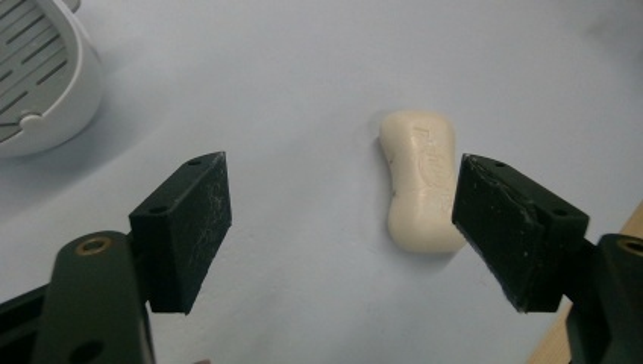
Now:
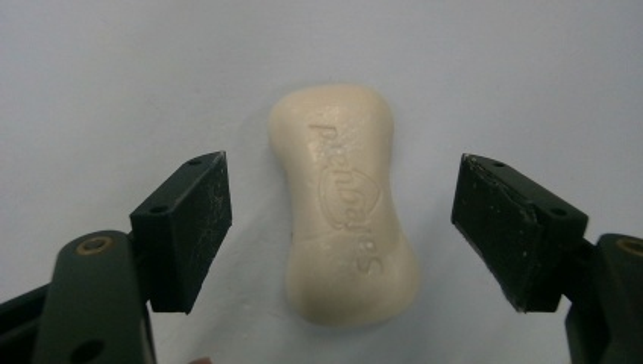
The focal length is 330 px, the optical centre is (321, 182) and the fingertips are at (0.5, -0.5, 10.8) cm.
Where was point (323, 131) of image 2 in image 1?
[421, 131]
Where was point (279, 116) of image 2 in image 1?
[393, 120]
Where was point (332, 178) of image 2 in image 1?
[426, 157]
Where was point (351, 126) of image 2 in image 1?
[436, 131]
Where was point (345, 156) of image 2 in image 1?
[433, 147]
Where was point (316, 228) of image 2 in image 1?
[416, 184]
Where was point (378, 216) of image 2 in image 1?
[452, 182]
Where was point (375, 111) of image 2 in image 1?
[448, 126]
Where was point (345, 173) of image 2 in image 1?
[434, 156]
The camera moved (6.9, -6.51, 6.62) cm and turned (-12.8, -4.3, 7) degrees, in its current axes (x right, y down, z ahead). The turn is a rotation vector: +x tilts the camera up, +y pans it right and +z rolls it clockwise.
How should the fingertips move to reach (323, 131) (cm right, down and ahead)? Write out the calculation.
Same point in image 1: (421, 131)
Lens distortion: small
Corrected for the turn = (421, 131) rotated by (12.8, 4.3, -7) degrees = (444, 34)
Parallax in x = 444 - 323 = 121 px
Pixels from centre = 444 - 321 = 123 px
Depth = (focal length × move right - pixels from centre × move ahead) / parallax = (330 × 6.9 - 123 × 6.62) / 121 = (2277 - 814.26) / 121 = 1462.74 / 121 = 12.1 cm
Right of the camera = (x - centre x) × depth / focal length = (323 - 321) × 12.1 / 330 = 0.1 cm
Down from the camera = (y - centre y) × depth / focal length = (131 - 182) × 12.1 / 330 = -1.9 cm
Offset = (right, down, depth) - fingertips = (0.1, -1.9, 12.1) - (0.5, -0.5, 10.8) = (-0.4, -1.4, 1.3) cm
Between the fingers? no
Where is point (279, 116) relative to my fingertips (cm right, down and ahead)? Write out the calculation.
Same point in image 1: (393, 120)
Lens distortion: small
Corrected for the turn = (393, 120) rotated by (12.8, 4.3, -7) degrees = (412, 26)
Parallax in x = 412 - 279 = 133 px
Pixels from centre = 412 - 321 = 91 px
Depth = (focal length × move right - pixels from centre × move ahead) / parallax = (330 × 6.9 - 91 × 6.62) / 133 = (2277 - 602.42) / 133 = 1674.58 / 133 = 12.6 cm
Right of the camera = (x - centre x) × depth / focal length = (279 - 321) × 12.6 / 330 = -1.6 cm
Down from the camera = (y - centre y) × depth / focal length = (116 - 182) × 12.6 / 330 = -2.5 cm
Offset = (right, down, depth) - fingertips = (-1.6, -2.5, 12.6) - (0.5, -0.5, 10.8) = (-2.1, -2.0, 1.8) cm
Between the fingers? no
